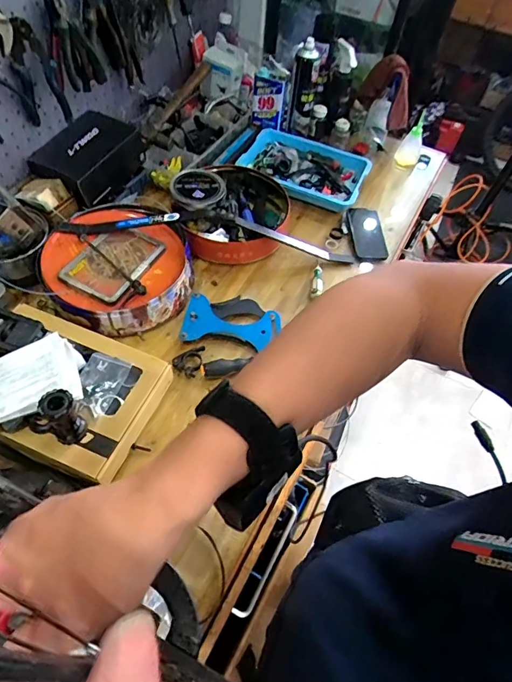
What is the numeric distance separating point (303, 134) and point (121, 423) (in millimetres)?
984

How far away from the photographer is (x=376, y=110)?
53.54 inches

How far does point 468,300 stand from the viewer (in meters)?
0.274

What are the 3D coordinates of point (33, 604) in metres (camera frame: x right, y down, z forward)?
(-0.108, 0.128, 0.208)

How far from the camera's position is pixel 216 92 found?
122.1cm

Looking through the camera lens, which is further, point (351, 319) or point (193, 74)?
point (193, 74)

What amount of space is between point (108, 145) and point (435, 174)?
98.3 cm

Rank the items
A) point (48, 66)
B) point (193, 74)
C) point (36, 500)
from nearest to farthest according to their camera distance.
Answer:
point (36, 500)
point (48, 66)
point (193, 74)

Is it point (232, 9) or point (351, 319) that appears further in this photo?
point (232, 9)

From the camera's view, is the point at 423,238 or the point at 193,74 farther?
the point at 423,238

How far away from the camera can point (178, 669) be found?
27.4cm

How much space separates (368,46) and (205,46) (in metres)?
0.464

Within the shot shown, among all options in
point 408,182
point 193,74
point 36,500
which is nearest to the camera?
point 36,500

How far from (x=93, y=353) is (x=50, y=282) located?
0.174m

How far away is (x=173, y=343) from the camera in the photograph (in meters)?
0.853

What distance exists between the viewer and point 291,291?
97.8cm

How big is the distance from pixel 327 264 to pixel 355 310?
0.747m

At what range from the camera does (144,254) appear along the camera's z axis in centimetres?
87.6

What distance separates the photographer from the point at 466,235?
7.352 feet

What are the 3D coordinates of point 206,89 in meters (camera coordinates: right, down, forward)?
(-0.141, -0.711, 1.212)

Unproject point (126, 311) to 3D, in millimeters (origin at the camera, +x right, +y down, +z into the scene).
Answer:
(-236, -55, 783)

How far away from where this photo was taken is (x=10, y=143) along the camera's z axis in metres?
0.870

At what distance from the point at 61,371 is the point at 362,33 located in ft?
4.000
